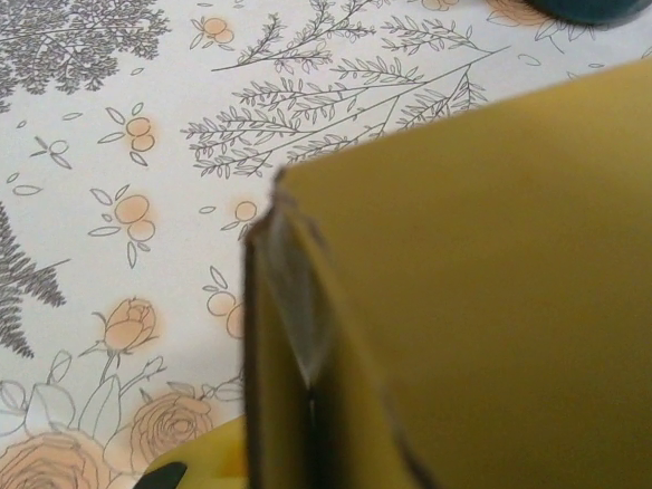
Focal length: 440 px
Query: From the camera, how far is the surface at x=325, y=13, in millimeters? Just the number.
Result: 206
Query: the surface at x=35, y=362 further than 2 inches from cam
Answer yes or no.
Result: Yes
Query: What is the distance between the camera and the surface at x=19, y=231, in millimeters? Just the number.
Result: 159
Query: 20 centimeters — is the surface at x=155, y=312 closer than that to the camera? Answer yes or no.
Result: Yes
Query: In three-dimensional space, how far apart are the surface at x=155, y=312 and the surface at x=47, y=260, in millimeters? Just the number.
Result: 45
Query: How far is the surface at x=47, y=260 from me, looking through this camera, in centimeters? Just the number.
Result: 15.6
